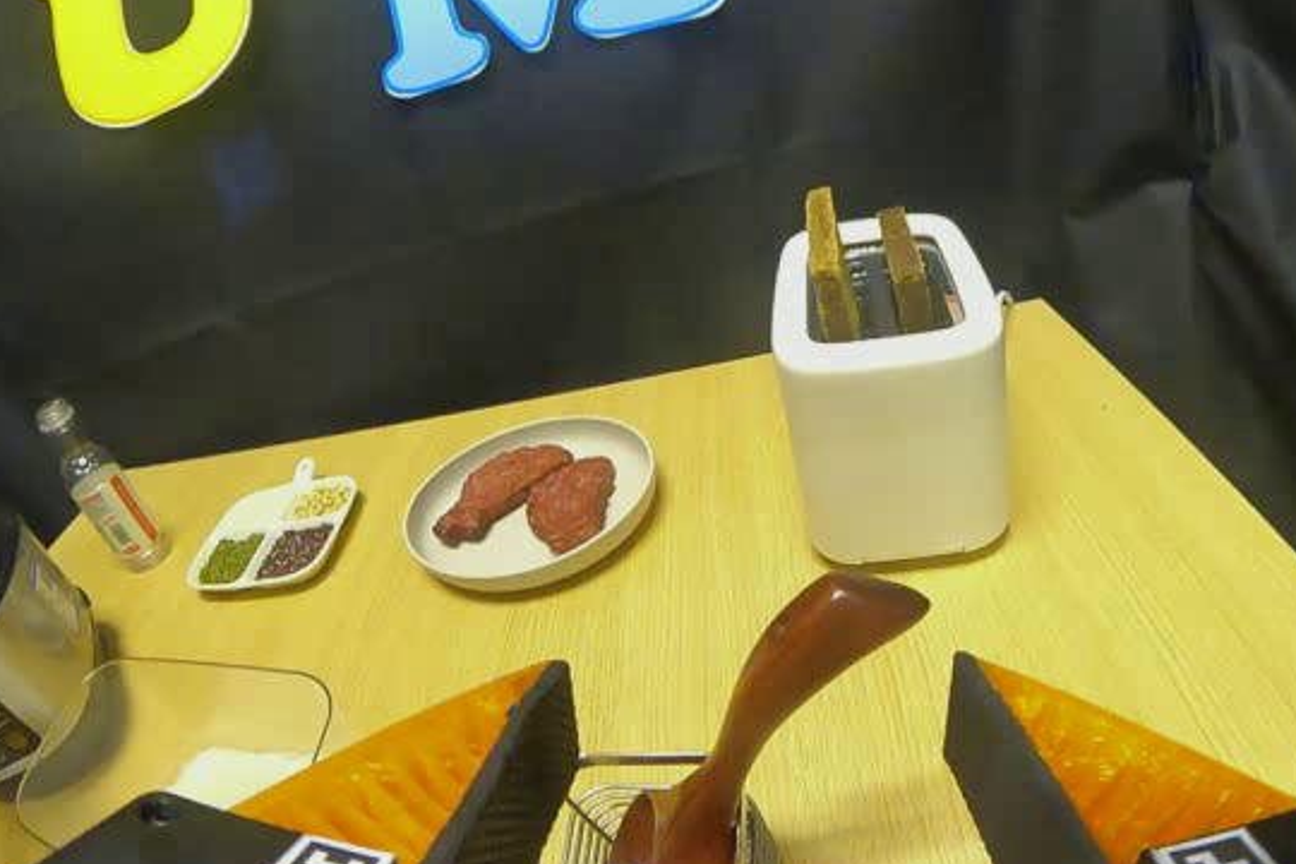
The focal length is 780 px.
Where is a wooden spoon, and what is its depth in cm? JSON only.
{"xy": [673, 841], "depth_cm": 19.3}
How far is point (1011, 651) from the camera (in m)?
0.356
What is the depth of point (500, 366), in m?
0.863
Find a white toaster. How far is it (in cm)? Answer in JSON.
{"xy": [898, 397], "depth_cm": 38.4}
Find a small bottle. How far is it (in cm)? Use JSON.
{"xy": [118, 517], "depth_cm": 54.4}
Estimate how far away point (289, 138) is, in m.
0.715
